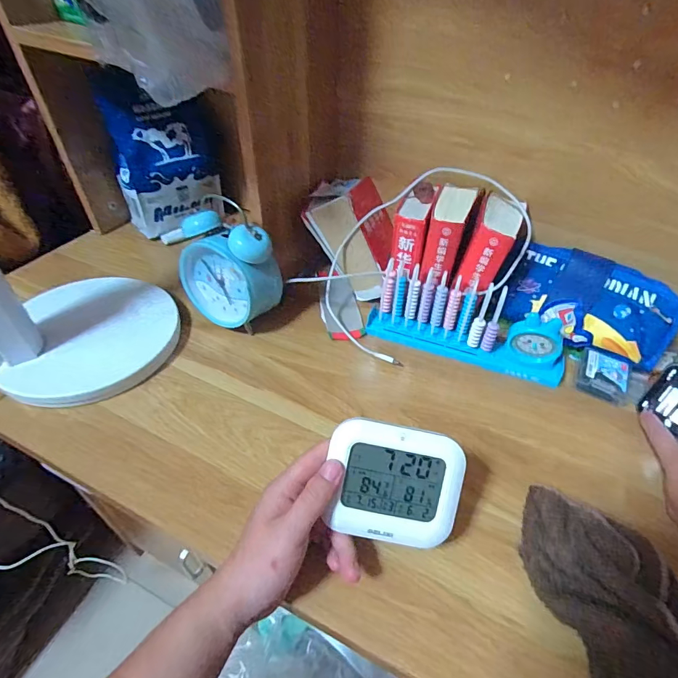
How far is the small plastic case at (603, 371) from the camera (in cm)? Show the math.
Edges: (579, 366), (629, 384)
Physical span ≈ 6.3 cm
Apparent span = √((629 − 579)² + (384 − 366)²) = 53 px
Focal length ≈ 420 px
Depth = focal length × physical span / apparent span = 420 × 6.3 / 53 = 49.9 cm
